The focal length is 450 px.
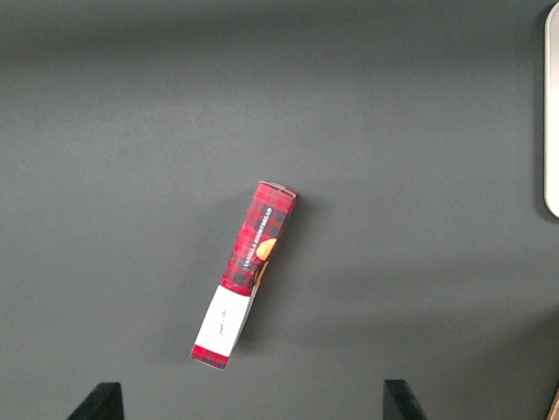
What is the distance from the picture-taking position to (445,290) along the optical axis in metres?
0.56

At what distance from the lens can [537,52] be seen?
0.53 m

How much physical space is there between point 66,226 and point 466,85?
0.52m

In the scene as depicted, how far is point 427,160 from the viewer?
546mm

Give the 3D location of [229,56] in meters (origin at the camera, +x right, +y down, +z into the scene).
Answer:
(-0.060, -0.183, 0.549)

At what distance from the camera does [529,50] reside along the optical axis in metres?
0.53

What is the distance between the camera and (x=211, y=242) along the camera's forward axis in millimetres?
565

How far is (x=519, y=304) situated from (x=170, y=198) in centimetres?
46.0

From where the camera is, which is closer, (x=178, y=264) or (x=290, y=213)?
(x=290, y=213)

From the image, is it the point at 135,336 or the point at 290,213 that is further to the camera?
the point at 135,336

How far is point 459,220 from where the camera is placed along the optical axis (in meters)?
0.55

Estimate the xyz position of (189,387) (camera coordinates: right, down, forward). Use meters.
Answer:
(-0.120, 0.236, 0.578)

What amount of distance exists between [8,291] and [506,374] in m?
0.66

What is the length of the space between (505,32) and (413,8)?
0.11 m

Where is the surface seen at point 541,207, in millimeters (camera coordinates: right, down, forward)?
(322, -3, 546)

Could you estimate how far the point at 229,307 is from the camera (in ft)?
1.60

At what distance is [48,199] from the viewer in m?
0.57

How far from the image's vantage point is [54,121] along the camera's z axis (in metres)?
0.56

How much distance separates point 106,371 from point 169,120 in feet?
1.12

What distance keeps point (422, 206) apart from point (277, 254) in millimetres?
190
